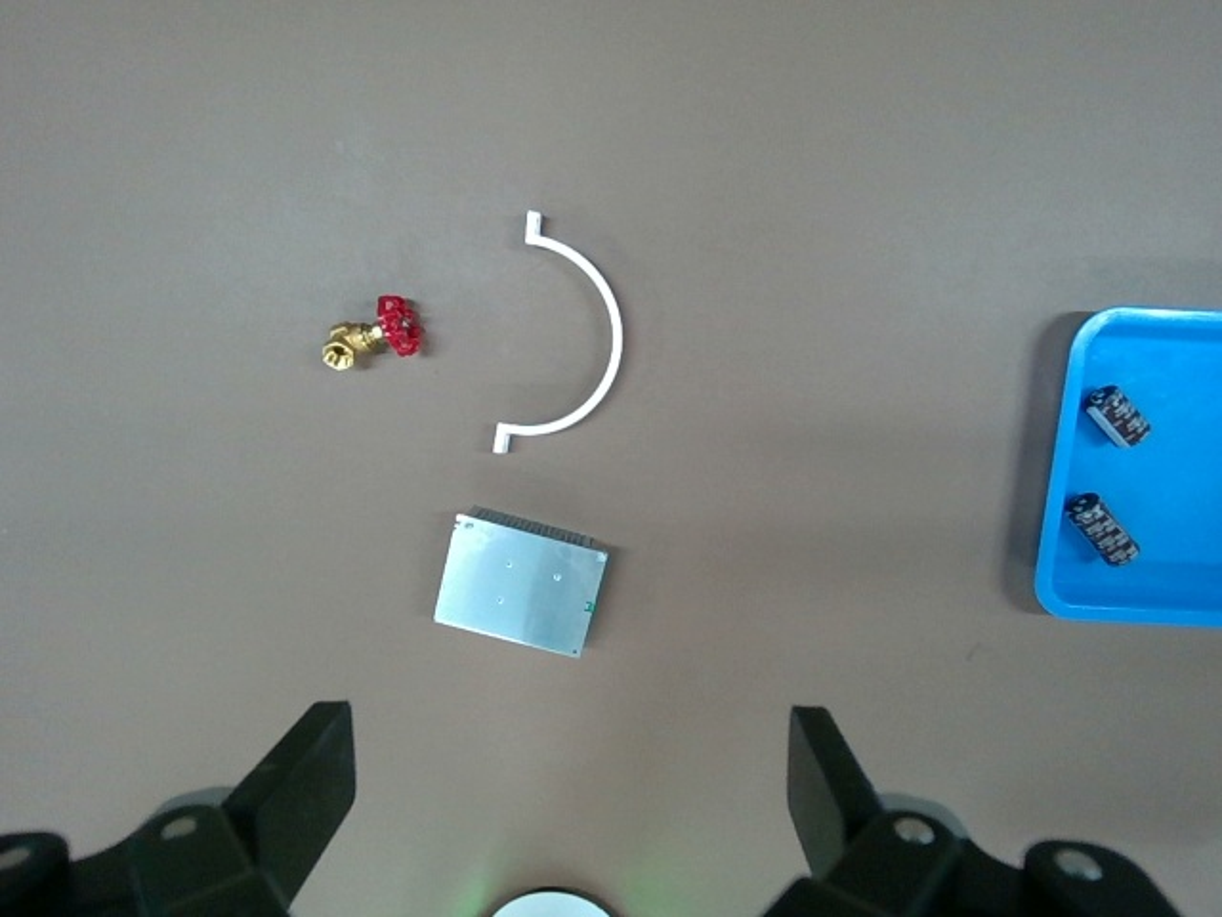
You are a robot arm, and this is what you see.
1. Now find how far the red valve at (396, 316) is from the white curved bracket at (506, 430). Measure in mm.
Straight line: 126 millimetres.
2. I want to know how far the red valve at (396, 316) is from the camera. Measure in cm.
Estimated at 58.5 centimetres.
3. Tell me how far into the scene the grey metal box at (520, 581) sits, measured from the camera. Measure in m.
Roughly 0.625 metres from the viewpoint.
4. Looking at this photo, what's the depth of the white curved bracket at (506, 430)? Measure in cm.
Looks like 61.5 centimetres.
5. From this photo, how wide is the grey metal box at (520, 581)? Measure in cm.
Somewhere near 13.0 centimetres.
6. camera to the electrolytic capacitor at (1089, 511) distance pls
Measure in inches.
24.2 inches from the camera.
